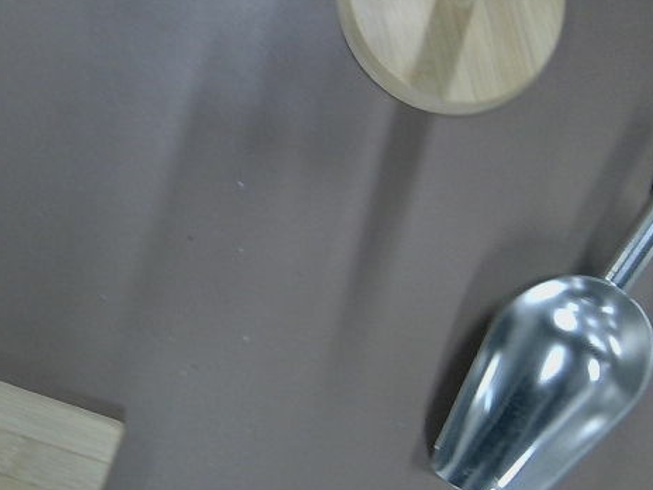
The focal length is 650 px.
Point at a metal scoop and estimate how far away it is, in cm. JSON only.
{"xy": [562, 368], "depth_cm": 37.9}
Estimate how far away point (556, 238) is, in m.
0.41
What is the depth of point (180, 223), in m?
0.38
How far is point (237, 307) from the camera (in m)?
0.38
